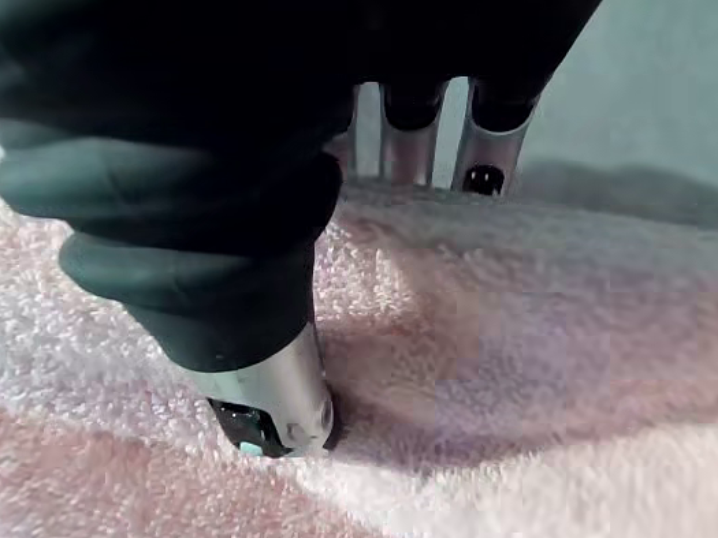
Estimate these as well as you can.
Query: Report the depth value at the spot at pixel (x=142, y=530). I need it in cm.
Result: Depth: 10.8 centimeters.
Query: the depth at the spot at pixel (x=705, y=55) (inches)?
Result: 5.6 inches, roughly.
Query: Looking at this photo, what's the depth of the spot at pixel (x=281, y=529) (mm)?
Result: Roughly 113 millimeters.
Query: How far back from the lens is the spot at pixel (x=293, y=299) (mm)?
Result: 69 millimeters from the camera.
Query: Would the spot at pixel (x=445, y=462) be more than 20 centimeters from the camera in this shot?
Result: No.
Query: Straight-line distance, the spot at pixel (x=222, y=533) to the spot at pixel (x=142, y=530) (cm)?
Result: Somewhere around 2.2 centimeters.
